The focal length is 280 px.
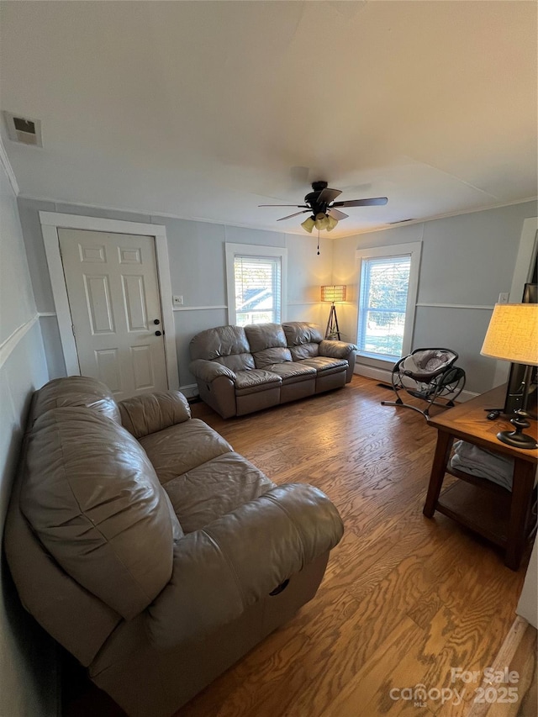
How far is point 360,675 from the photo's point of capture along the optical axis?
3.50ft

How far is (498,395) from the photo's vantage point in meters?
2.01

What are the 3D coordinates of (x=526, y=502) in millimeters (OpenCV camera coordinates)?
(1242, 693, 1343)

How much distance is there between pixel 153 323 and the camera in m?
3.37

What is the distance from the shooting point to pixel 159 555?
2.39ft

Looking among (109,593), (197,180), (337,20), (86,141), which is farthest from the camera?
(197,180)

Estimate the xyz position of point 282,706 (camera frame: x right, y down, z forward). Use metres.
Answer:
(0.05, 1.24, 0.99)

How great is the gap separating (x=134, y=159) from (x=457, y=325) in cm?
372

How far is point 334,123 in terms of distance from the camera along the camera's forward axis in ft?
4.97

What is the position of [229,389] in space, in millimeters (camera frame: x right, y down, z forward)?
(-416, 331, 2967)

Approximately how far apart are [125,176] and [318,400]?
9.95 feet

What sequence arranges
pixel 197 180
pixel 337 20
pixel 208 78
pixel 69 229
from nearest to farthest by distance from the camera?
pixel 337 20, pixel 208 78, pixel 197 180, pixel 69 229

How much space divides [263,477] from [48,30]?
200cm

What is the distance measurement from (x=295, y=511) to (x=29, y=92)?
2102mm

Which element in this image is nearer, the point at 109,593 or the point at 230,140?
the point at 109,593

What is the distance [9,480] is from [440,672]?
172cm

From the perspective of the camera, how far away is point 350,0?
879 millimetres

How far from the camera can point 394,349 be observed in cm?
427

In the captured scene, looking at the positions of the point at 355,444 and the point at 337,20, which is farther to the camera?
the point at 355,444

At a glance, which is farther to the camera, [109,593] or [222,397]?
[222,397]

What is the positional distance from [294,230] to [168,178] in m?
2.37

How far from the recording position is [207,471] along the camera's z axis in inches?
60.1

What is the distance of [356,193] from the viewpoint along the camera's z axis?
2.64m
